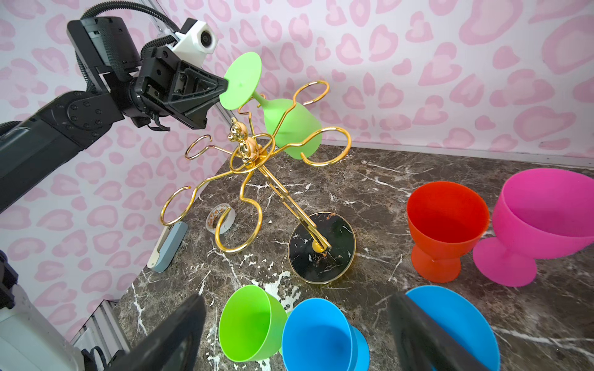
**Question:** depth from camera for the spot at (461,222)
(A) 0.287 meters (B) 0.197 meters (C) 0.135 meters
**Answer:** A

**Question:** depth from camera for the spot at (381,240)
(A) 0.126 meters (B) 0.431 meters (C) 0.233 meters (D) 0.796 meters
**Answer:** B

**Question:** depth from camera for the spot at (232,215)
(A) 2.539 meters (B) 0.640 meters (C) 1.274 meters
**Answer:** B

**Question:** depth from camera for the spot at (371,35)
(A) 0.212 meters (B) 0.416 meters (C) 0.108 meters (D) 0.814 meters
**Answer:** B

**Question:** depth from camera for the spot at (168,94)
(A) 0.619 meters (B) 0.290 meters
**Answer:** B

